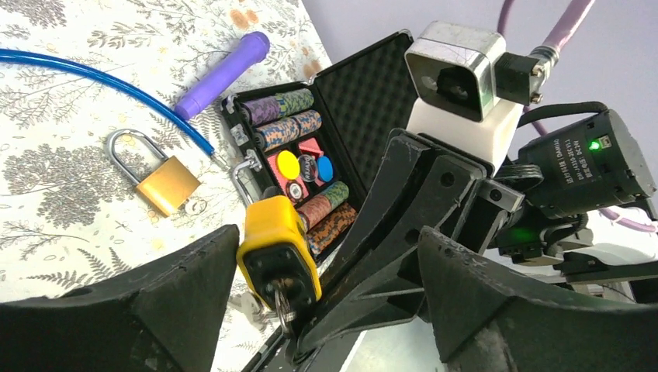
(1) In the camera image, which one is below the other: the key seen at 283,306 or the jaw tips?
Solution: The key seen at 283,306
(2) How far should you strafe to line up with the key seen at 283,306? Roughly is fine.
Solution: Left: 2 cm
